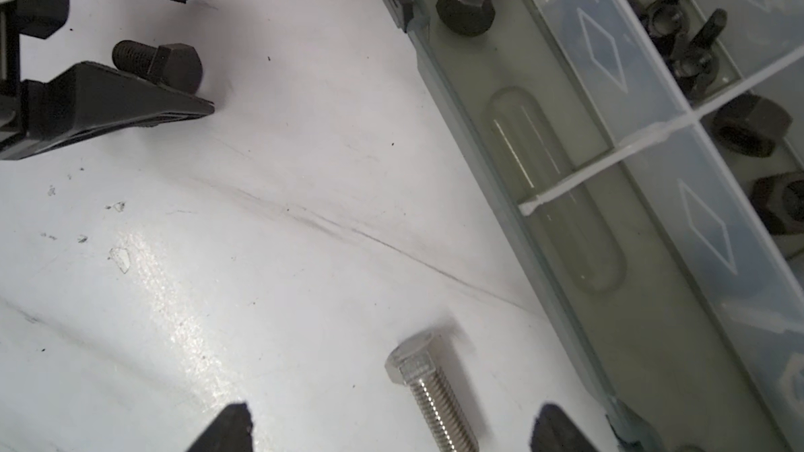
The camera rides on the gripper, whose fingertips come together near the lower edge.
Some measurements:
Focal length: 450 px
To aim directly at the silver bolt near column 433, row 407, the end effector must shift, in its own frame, down.
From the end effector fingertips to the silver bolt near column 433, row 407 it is 0.098 m.
